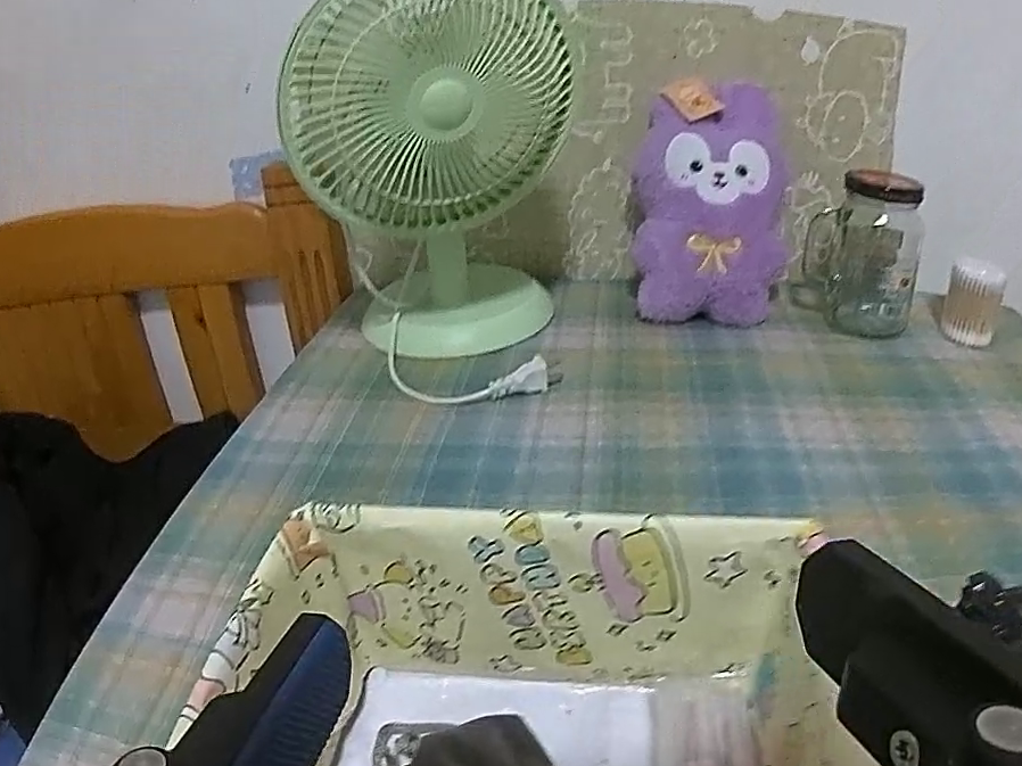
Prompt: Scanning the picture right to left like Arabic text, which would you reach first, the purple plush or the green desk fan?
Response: The purple plush

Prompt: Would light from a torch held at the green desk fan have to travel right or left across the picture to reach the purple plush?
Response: Right

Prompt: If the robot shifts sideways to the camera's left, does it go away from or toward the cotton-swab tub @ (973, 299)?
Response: Away from

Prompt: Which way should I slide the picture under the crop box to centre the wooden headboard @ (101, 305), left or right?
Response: Right

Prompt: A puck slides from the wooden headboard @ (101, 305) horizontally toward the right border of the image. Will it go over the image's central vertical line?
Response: Yes

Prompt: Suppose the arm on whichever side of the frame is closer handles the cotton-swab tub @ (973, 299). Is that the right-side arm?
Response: Yes

